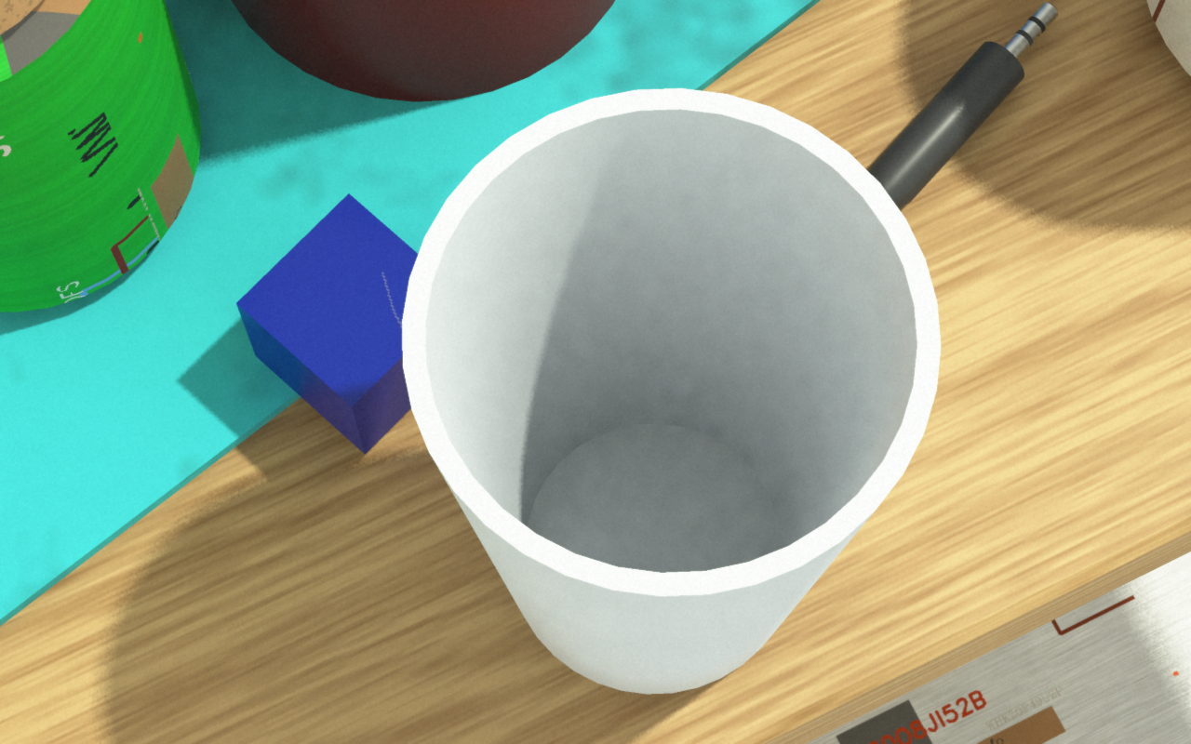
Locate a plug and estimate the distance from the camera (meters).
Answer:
(956,112), 0.460 meters

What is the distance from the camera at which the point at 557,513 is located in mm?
442

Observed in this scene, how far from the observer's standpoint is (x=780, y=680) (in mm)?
437

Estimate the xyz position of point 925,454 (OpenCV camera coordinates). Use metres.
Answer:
(0.056, 0.014, 0.450)

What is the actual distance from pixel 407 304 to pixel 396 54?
0.385 ft

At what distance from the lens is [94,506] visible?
44.4 cm

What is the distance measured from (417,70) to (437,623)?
0.095 m

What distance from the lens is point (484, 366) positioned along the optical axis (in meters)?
0.383

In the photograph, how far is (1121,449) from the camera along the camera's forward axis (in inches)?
17.72

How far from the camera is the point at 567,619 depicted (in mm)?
375

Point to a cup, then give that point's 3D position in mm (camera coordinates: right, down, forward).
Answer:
(668, 372), at (12, 0, 428)

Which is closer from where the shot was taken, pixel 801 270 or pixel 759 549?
pixel 801 270

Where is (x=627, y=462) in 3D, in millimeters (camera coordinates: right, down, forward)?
(5, 15, 445)

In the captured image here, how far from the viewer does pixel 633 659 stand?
395mm

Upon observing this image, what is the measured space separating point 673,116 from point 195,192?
0.136 metres

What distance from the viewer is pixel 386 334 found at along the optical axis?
1.397ft

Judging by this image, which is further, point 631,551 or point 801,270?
point 631,551

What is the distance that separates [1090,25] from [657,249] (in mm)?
127
